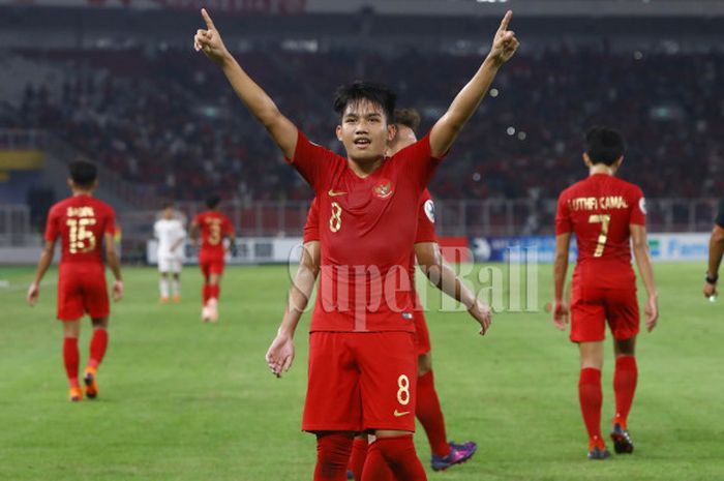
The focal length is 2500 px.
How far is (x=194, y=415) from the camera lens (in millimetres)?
22609

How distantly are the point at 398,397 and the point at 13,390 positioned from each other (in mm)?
15586

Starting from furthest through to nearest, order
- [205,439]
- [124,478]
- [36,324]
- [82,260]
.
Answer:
[36,324], [82,260], [205,439], [124,478]

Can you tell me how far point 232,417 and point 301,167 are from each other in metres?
10.7

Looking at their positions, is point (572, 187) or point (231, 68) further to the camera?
point (572, 187)

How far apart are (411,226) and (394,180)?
0.25 m

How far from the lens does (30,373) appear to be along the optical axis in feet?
97.7

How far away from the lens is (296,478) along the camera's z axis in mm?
16609

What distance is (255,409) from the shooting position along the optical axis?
2342cm

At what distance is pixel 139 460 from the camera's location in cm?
1806

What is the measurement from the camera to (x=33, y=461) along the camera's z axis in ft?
59.4

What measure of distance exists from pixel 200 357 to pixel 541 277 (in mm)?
41678

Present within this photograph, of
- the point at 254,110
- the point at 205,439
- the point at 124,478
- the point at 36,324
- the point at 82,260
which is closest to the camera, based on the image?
the point at 254,110

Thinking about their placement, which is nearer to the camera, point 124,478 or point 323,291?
point 323,291

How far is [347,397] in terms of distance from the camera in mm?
11602

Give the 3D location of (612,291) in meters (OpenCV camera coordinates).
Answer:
(1.88, 0.38, 18.70)

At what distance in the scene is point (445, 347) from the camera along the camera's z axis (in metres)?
35.5

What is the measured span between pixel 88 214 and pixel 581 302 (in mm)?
7875

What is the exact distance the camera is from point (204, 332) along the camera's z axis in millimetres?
40812

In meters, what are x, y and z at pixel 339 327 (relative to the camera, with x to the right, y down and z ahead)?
(-0.10, 0.41, 11.67)

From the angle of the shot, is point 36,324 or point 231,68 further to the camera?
point 36,324

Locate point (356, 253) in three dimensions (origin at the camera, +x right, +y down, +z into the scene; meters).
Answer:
(-0.03, 0.06, 11.62)

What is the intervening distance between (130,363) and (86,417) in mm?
9198
